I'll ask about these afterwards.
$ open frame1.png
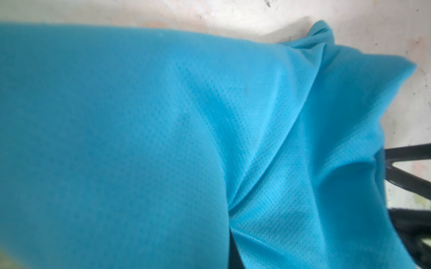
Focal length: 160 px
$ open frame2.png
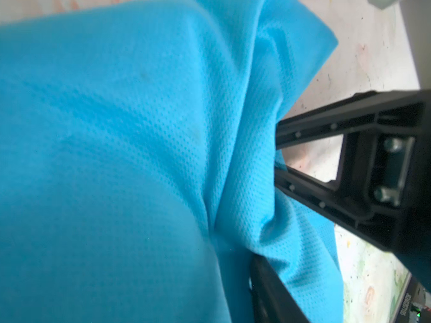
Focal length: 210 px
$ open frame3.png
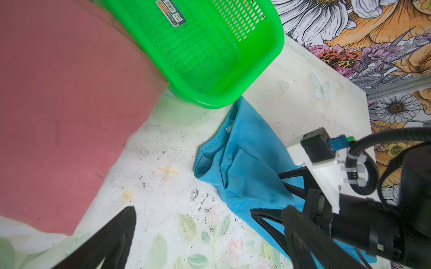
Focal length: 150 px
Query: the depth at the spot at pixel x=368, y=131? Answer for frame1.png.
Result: Roughly 8.6 centimeters
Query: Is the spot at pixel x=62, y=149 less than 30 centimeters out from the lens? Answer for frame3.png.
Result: Yes
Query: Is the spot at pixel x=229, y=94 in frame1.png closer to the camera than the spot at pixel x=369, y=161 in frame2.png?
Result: Yes
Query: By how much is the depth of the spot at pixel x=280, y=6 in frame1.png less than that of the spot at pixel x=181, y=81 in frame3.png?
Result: 6.2 centimeters
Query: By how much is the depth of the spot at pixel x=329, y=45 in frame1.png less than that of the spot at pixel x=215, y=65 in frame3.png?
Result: 21.5 centimeters
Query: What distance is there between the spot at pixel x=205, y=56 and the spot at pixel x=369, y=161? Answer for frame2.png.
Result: Roughly 8.3 centimeters
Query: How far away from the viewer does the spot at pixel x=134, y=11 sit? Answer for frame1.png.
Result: Roughly 8.0 centimeters
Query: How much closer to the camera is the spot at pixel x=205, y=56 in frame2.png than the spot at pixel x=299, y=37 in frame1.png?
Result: 4.4 centimeters
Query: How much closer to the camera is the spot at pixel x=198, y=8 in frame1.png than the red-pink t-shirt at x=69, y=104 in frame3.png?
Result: 6.5 centimeters
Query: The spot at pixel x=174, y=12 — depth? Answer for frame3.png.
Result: Roughly 29.7 centimeters
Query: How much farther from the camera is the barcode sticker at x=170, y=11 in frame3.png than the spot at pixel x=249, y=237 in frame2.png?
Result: 20.7 centimeters
